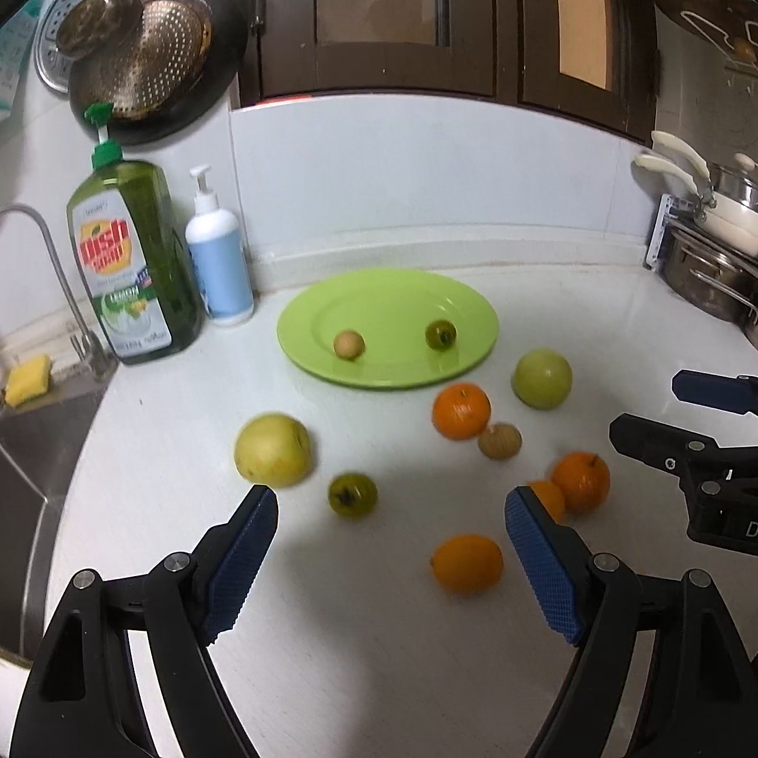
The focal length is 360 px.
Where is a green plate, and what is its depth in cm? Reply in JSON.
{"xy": [389, 291], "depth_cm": 41.3}
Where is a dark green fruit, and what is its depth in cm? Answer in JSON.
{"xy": [441, 335], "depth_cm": 31.3}
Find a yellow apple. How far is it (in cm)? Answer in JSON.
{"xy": [273, 449], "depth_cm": 20.1}
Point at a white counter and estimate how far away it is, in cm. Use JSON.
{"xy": [367, 641], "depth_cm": 15.5}
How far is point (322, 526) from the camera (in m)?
0.207
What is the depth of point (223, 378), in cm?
31.4
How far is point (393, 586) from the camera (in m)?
0.179
